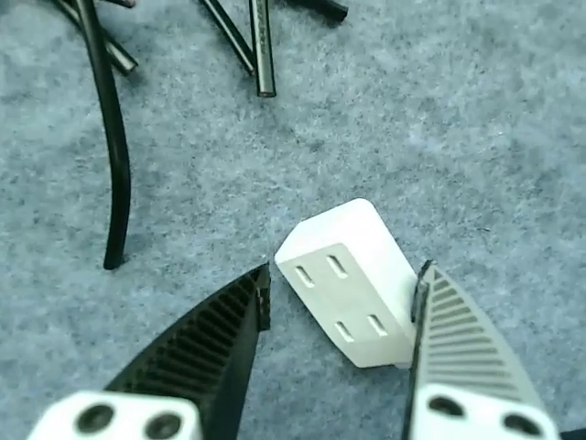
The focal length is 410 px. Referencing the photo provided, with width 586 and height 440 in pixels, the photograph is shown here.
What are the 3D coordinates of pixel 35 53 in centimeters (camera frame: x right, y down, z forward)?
(-7.5, -4.9, 12.0)

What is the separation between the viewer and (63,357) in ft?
0.433

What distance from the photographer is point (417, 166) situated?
139 mm

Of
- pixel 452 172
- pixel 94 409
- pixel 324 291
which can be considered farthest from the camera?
pixel 452 172

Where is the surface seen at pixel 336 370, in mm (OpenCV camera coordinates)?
(15, 52, 145)

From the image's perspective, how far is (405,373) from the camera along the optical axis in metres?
0.148

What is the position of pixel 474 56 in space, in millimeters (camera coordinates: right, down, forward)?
(60, -54, 137)

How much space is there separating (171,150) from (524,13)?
12.4 cm

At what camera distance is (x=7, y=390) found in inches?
5.16

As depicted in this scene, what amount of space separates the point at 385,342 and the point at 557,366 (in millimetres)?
81

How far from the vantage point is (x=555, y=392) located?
0.512 ft

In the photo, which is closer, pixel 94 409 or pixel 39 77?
pixel 94 409

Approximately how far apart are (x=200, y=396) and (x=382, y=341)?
6.1cm

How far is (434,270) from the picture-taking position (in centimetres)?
12.1

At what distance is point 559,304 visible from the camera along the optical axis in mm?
153

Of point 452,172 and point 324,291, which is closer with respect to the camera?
point 324,291

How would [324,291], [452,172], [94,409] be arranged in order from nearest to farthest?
[94,409], [324,291], [452,172]

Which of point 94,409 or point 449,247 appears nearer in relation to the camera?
point 94,409

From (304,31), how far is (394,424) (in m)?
0.138

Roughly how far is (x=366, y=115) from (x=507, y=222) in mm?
63

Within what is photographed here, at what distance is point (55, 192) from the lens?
12.6 cm

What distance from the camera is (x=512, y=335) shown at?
0.496ft

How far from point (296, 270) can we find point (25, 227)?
8.3cm
